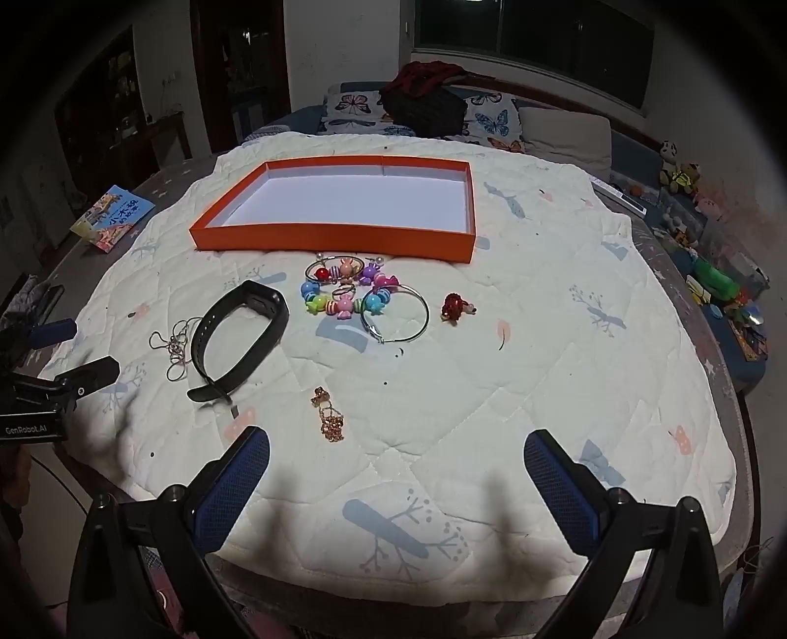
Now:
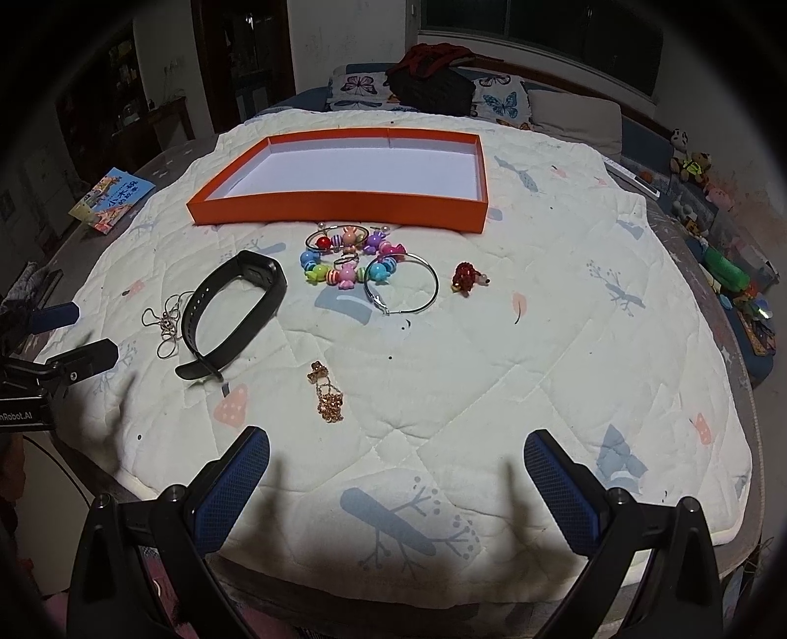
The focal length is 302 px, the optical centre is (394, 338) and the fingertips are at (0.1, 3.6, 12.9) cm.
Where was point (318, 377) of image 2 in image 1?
[320, 401]
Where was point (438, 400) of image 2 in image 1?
[429, 421]
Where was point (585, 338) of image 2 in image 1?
[566, 361]
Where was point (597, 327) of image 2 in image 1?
[578, 349]
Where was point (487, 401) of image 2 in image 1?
[474, 421]
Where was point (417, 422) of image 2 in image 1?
[410, 441]
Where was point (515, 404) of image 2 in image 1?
[500, 423]
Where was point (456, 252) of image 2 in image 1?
[446, 282]
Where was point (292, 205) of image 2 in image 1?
[291, 236]
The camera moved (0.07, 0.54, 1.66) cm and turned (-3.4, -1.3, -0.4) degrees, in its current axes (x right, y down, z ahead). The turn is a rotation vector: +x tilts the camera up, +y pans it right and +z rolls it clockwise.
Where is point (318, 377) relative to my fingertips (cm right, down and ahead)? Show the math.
Match in image 1: (320, 401)
Lens distortion: too large to triangulate
Depth by eye ≈ 14.8 cm
Right of the camera = (x − centre x) × depth / focal length = (318 − 394) × 14.8 / 302 = -3.7 cm
Down from the camera = (y − centre y) × depth / focal length = (377 − 338) × 14.8 / 302 = 1.9 cm
From the fingertips = (right, down, depth) − fingertips = (-3.7, 1.9, 14.8) − (0.1, 3.6, 12.9) = (-3.8, -1.7, 1.9) cm
Between the fingers? no
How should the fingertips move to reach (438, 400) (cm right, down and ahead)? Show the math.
Match in image 1: (429, 421)
Lens distortion: small
With the camera's turn undone = (429, 421) rotated by (3.4, 1.3, 0.4) degrees = (435, 402)
Disparity in x = 435 − 438 = -3 px, too small to triangulate
Depth by eye ≈ 14.1 cm
Right of the camera = (x − centre x) × depth / focal length = (438 − 394) × 14.1 / 302 = 2.1 cm
Down from the camera = (y − centre y) × depth / focal length = (400 − 338) × 14.1 / 302 = 2.9 cm
From the fingertips = (right, down, depth) − fingertips = (2.1, 2.9, 14.1) − (0.1, 3.6, 12.9) = (2.0, -0.7, 1.2) cm
Between the fingers? maybe
